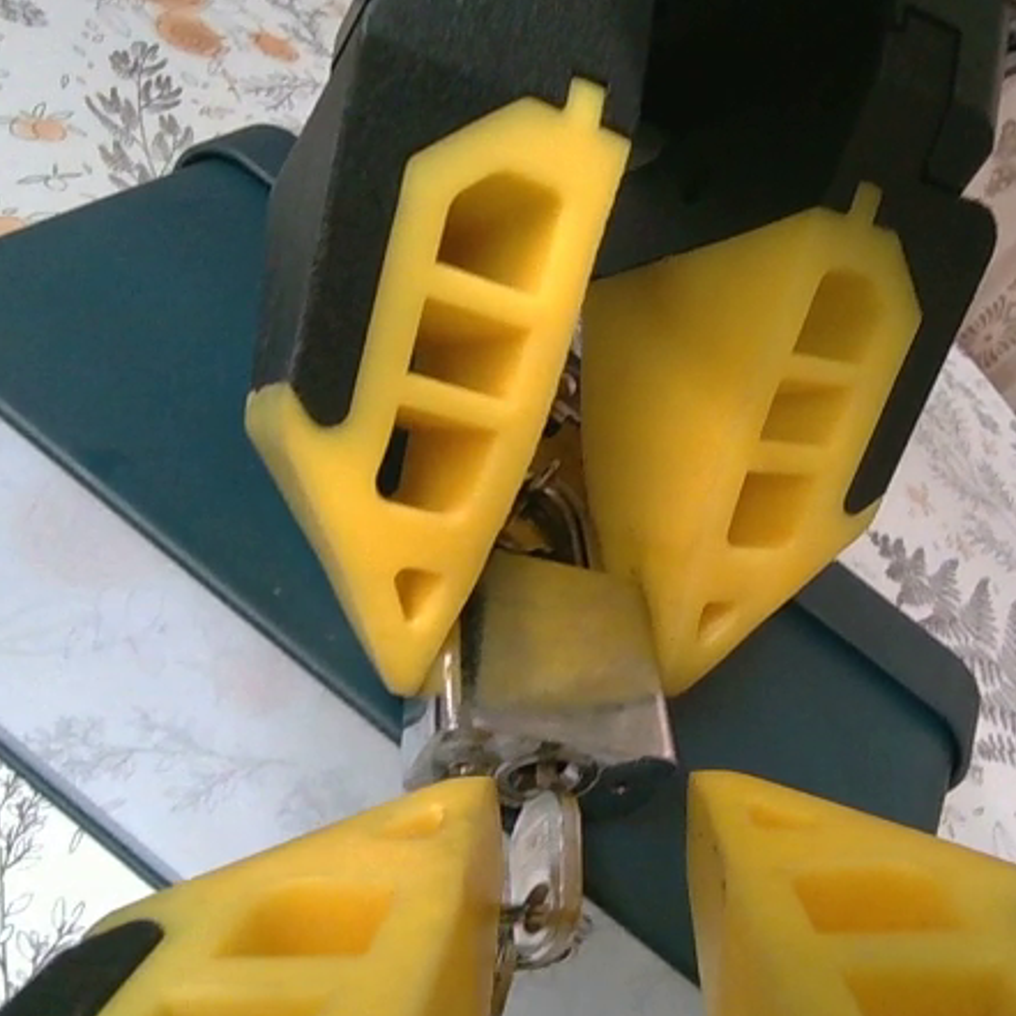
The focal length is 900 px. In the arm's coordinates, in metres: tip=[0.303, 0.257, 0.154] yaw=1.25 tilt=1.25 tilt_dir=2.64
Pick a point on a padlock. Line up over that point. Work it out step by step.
Padlock: at (574, 648)
Spot straight below the gripper: (582, 828)
Error right in the image ≈ -0.003 m
Error up in the image ≈ 0.019 m
Image right, in the arm's axes = (cos(yaw), sin(yaw)) = (cos(1.25), sin(1.25)) = (0.315, 0.949)
Image up, in the arm's axes = (-sin(yaw), cos(yaw)) = (-0.949, 0.315)
Move = error right · image right + error up · image up = -0.003 · (0.315, 0.949) + 0.019 · (-0.949, 0.315) = (-0.019, 0.003) m
New position = tip + move = (0.303, 0.257) + (-0.019, 0.003) = (0.284, 0.260) m
Distance to move = √((-0.019)² + 0.003²) = 0.019 m
Lined up before the move (within 0.02 m)? 0.019 < 0.02, so yes
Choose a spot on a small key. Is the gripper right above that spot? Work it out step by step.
Small key: at (544, 862)
Spot straight below the gripper: (582, 828)
Error right in the image ≈ -0.004 m
Error up in the image ≈ -0.003 m
Image right, in the arm's axes = (cos(yaw), sin(yaw)) = (cos(1.25), sin(1.25)) = (0.315, 0.949)
Image up, in the arm's axes = (-sin(yaw), cos(yaw)) = (-0.949, 0.315)
Move = error right · image right + error up · image up = -0.004 · (0.315, 0.949) + (-0.003) · (-0.949, 0.315) = (0.002, -0.005) m
New position = tip + move = (0.303, 0.257) + (0.002, -0.005) = (0.305, 0.252) m
Distance to move = √(0.002² + (-0.005)²) = 0.005 m
Lined up (within 0.02 m)? 0.005 < 0.02, so yes
